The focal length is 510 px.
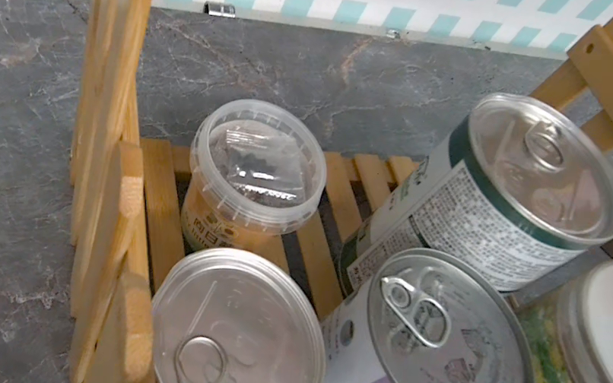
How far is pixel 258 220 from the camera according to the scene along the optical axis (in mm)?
237

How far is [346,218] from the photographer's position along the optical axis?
354 millimetres

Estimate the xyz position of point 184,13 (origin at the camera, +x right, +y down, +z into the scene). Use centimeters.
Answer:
(-10.4, -14.0, 41.6)

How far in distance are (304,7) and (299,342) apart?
1.260 feet

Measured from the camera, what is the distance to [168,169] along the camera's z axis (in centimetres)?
30.5

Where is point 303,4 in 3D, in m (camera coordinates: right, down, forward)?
(-0.008, -0.174, 0.519)

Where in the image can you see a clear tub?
(255, 167)

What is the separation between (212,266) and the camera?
0.693 ft

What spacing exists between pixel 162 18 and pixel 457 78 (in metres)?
0.29

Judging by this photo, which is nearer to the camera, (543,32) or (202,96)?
(202,96)

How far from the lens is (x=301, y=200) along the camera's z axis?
25.6cm

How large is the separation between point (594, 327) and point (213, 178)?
0.17 m

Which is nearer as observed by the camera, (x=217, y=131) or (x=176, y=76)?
(x=217, y=131)

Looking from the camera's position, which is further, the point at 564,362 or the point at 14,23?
the point at 14,23

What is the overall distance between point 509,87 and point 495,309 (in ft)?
1.23

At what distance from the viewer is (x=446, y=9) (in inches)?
23.37

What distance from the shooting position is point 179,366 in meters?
0.18

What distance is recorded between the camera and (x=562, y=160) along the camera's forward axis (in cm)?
26.4
